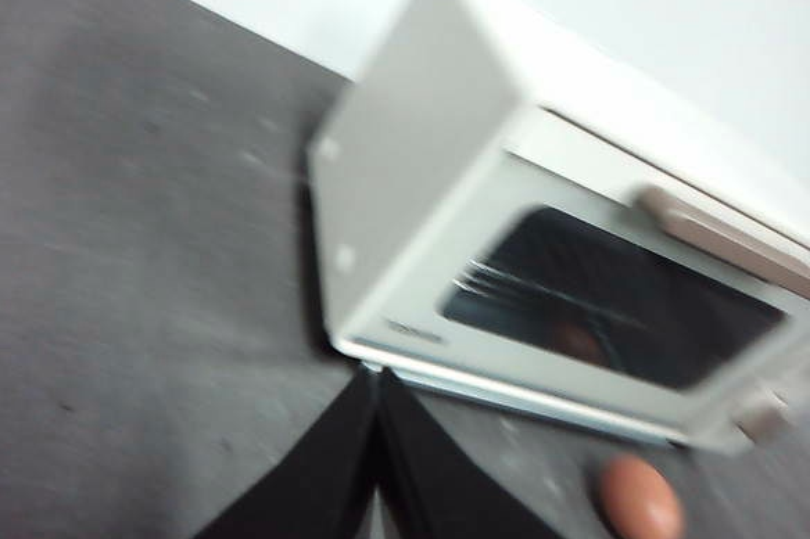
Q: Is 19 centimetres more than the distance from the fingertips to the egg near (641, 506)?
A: no
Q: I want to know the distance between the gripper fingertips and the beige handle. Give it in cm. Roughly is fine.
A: 21 centimetres
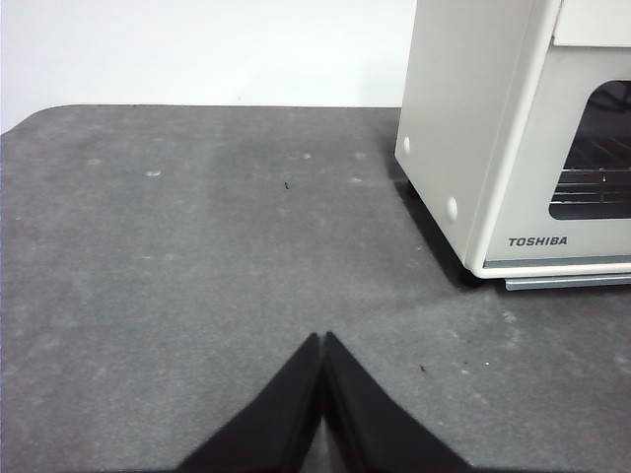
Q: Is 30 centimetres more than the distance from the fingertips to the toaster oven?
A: yes
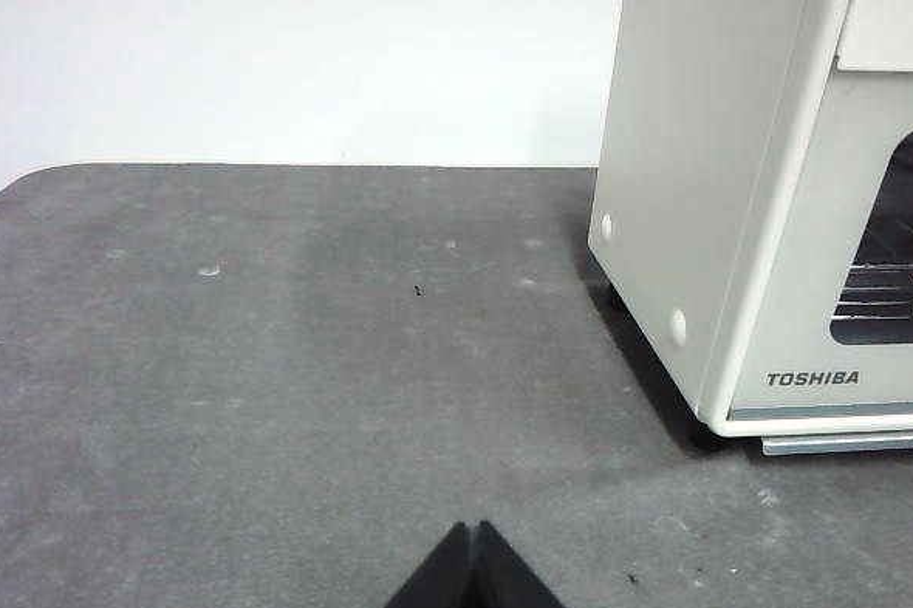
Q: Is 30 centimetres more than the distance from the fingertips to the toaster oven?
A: yes
